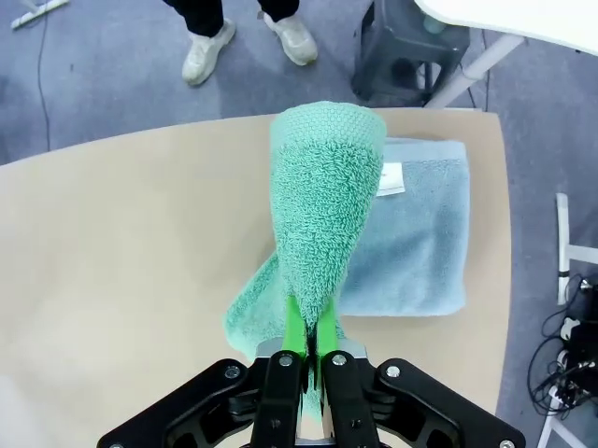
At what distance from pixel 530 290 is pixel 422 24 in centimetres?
114.9

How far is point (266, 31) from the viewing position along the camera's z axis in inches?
47.54

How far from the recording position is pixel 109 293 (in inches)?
14.08

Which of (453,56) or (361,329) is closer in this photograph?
(361,329)

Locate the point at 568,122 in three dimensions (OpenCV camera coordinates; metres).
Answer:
(1.264, -0.514, 1.178)

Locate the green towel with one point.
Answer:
(322, 205)

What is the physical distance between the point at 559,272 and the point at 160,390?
1565 mm

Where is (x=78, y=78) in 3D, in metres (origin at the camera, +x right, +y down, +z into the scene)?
(-1.045, -0.721, 1.240)

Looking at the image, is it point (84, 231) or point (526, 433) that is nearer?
point (84, 231)

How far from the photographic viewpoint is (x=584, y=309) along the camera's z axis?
1.208 metres

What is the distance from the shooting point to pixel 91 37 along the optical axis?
1.232 m

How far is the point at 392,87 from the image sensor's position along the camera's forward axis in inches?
45.29

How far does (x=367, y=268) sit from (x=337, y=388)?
24.0 centimetres

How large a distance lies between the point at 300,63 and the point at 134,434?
1303mm

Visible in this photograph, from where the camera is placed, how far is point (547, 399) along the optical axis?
1226 millimetres

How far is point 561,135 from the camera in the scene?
1182mm

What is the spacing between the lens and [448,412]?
0.251ft

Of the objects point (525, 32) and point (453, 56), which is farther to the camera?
point (453, 56)
